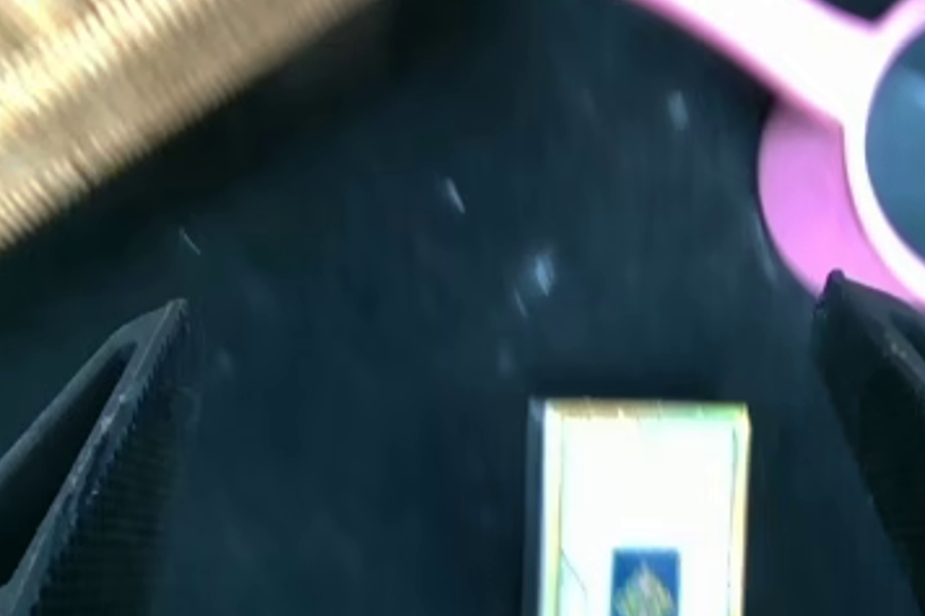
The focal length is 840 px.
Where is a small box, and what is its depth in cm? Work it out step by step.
Position in the image: (637, 461)
Endpoints: (527, 575), (742, 583)
Size in pixels = √((742 − 527)² + (583 − 575)²) = 215 px
Real size ≈ 6.2 cm
Depth = focal length × real size / size in pixels = 840 × 6.2 / 215 = 24.2 cm
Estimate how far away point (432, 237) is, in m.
0.242
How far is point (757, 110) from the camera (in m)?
0.259
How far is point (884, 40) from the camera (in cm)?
20.7
